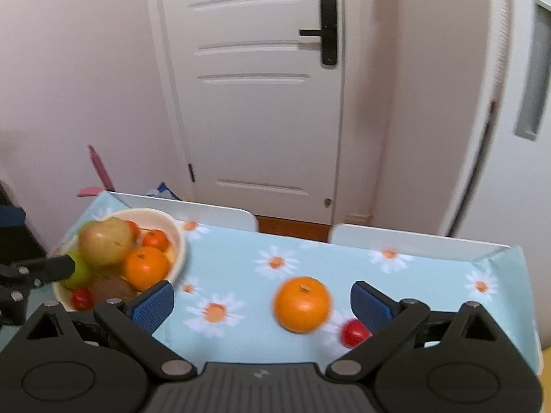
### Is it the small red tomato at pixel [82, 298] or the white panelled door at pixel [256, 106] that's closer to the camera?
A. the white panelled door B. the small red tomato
B

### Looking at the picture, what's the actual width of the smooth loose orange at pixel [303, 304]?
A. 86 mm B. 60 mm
B

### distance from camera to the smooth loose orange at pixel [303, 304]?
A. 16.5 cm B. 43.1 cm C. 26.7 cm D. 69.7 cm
C

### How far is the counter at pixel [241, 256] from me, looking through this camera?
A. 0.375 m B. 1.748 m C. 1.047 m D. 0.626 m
A

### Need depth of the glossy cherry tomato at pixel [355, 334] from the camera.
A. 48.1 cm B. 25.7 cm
B

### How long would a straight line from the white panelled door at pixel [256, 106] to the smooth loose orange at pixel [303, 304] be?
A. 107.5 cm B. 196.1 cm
A

